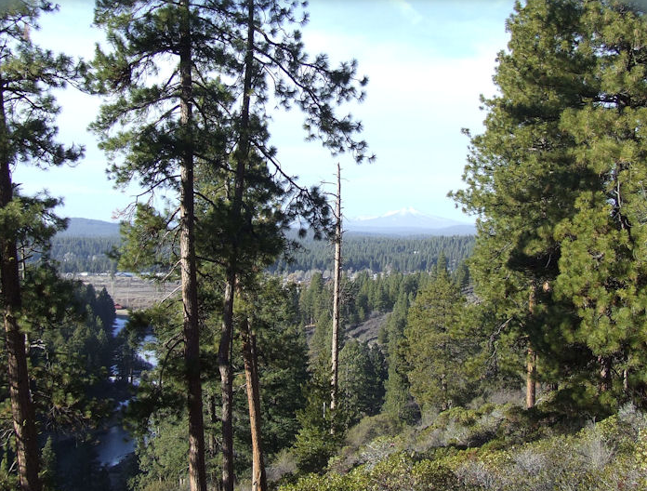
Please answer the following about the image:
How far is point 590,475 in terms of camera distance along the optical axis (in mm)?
5564

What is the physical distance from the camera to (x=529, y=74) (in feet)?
38.2

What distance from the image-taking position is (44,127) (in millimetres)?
6872

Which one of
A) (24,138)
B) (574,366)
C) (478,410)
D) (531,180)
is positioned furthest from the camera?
(478,410)

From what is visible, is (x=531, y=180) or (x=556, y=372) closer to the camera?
(x=556, y=372)

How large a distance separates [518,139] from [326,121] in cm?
633

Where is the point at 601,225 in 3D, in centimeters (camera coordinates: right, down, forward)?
(550, -39, 888)

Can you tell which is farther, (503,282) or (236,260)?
(503,282)

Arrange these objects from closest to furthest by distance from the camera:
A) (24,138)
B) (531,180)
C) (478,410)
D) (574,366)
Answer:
(24,138) → (574,366) → (531,180) → (478,410)

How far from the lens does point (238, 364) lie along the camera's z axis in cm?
1452

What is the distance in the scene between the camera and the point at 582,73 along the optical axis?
35.4ft

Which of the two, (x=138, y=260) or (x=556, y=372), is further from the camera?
(x=556, y=372)

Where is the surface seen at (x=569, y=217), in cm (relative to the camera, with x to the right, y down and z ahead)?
(556, -64, 1016)

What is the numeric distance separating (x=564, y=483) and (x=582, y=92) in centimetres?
911

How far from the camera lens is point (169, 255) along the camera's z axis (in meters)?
8.08

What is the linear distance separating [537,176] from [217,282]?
8.37 m

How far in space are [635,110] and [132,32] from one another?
9987 mm

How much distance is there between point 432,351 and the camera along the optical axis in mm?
26682

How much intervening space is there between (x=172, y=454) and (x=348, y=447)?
27.7 ft

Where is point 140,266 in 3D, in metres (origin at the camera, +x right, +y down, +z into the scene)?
(-3.15, 0.36, 7.70)

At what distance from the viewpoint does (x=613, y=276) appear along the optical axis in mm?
8490

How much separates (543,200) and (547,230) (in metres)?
1.34

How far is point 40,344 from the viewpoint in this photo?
7.82 meters
